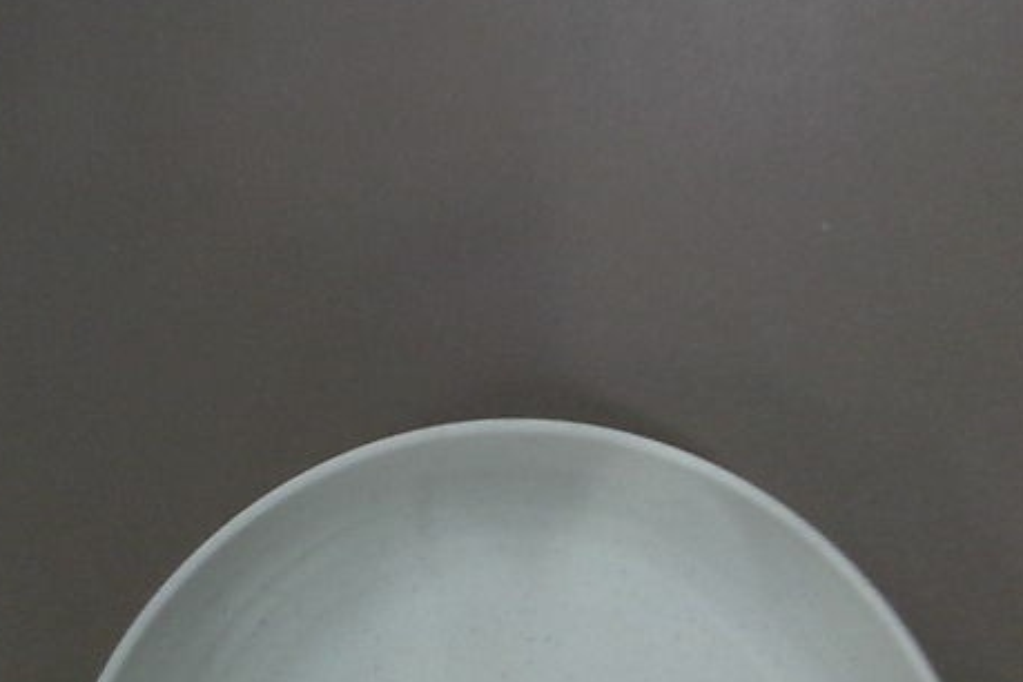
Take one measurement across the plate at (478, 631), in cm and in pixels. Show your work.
Real size ≈ 16.1 cm
Edge pixels: (130, 631), (905, 631)
Apparent size = 905 − 130 = 775 px
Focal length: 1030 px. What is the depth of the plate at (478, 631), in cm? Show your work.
Distance = focal length × real size / apparent size = 1030 × 16.1 / 775 = 21.4 cm
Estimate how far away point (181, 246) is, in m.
0.257
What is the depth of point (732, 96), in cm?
26.4
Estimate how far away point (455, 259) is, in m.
0.257
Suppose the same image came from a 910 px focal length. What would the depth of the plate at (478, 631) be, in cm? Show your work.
Distance = focal length × real size / apparent size = 910 × 16.1 / 775 = 18.9 cm
